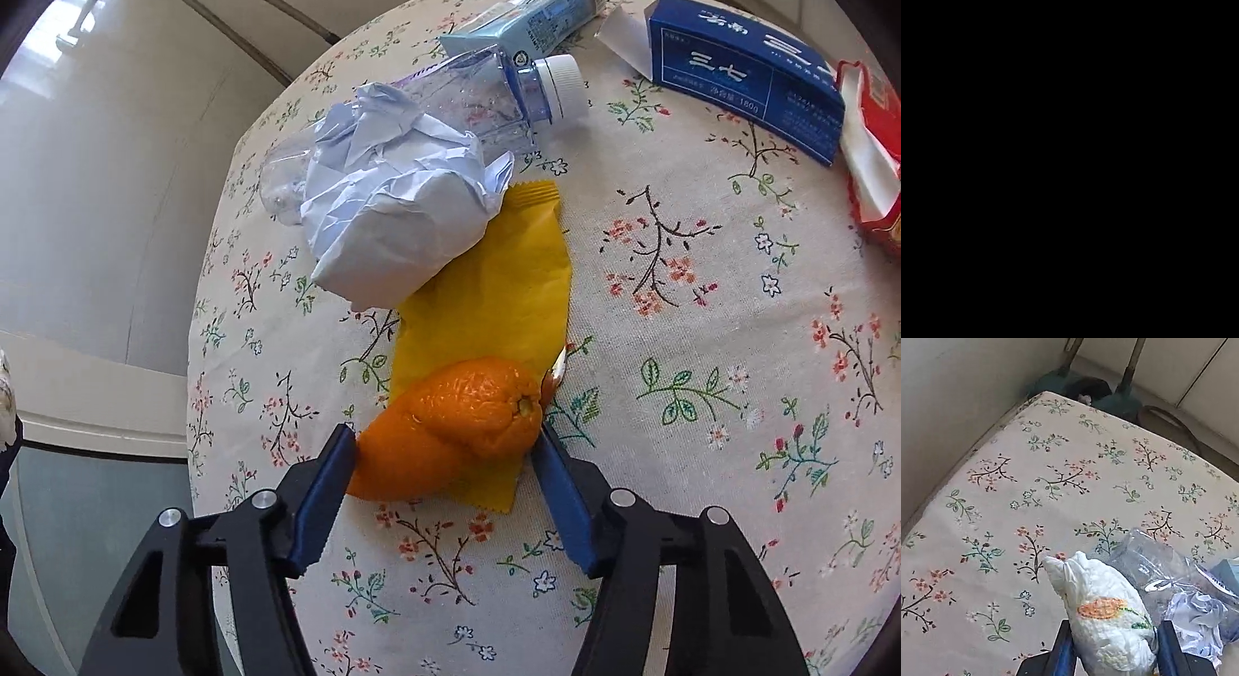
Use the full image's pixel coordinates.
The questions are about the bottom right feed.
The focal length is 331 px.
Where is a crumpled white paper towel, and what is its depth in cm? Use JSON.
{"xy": [1109, 623], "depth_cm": 10.8}
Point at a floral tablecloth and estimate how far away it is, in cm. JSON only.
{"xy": [991, 500], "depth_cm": 31.0}
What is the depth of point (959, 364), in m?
0.398
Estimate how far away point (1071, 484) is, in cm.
36.4
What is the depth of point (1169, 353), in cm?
81.6
